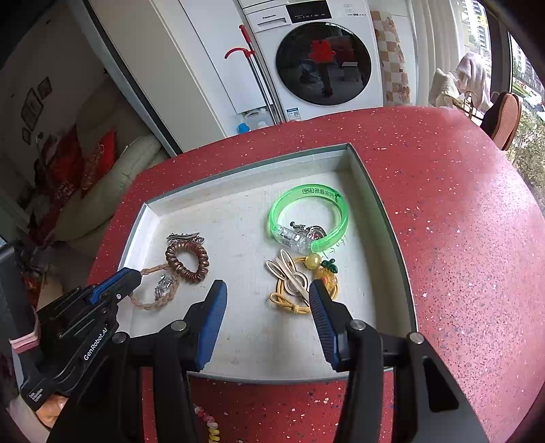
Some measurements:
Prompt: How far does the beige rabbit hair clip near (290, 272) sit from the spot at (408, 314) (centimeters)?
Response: around 10.1 centimeters

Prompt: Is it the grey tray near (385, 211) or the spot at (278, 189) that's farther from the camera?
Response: the spot at (278, 189)

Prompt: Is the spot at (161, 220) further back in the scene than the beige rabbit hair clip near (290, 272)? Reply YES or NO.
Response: YES

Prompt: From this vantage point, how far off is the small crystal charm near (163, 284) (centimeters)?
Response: around 20.8 centimeters

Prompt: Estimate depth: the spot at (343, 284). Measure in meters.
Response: around 0.157 meters

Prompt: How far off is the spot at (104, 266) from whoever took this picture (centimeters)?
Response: around 29.5 centimeters

